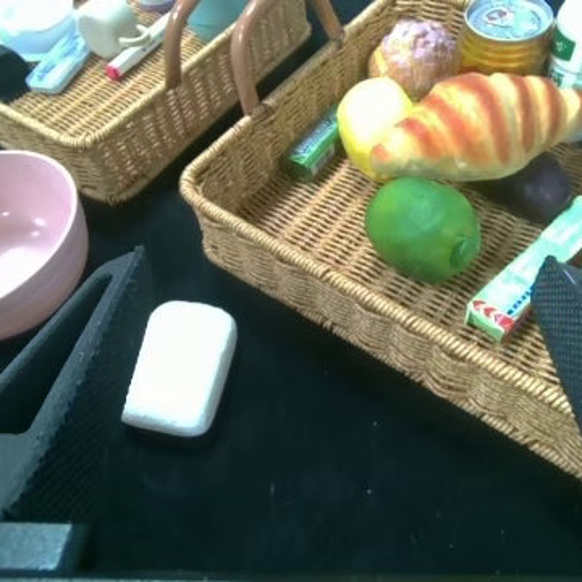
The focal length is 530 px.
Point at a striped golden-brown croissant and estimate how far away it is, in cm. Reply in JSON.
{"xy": [492, 120], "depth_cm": 32.3}
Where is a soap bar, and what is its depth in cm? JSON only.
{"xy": [186, 350], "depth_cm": 33.8}
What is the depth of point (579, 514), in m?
0.287
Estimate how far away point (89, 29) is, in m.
0.519
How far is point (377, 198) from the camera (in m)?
0.344
